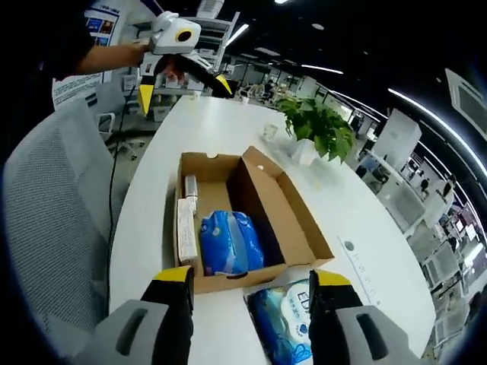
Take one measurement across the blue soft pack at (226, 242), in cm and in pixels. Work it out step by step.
Actual size ≈ 9.9 cm
Edge pixels: (201, 245), (257, 239)
Apparent size = sqrt((257 - 201)^2 + (245 - 239)^2) = 56 px
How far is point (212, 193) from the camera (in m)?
0.399
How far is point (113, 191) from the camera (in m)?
0.281
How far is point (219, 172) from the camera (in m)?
0.418
